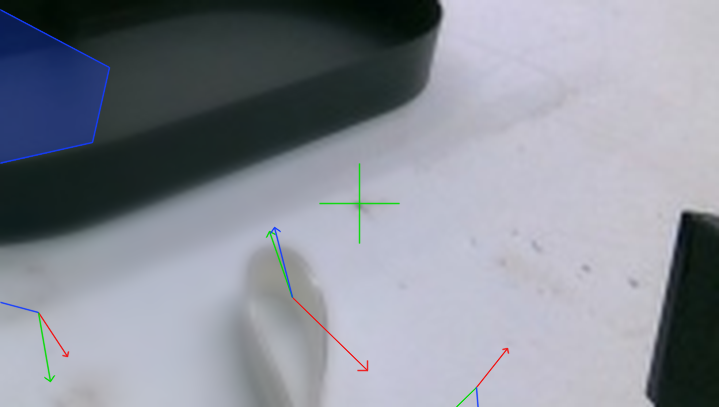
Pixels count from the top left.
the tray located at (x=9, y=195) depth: 0.235 meters.
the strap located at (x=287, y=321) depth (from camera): 0.236 meters.
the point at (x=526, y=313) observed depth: 0.260 meters.
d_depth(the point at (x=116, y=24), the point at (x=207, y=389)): 0.192 meters.
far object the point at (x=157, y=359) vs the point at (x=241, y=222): The point at (x=241, y=222).
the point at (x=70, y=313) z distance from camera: 0.223 meters.
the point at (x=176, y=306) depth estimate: 0.233 meters.
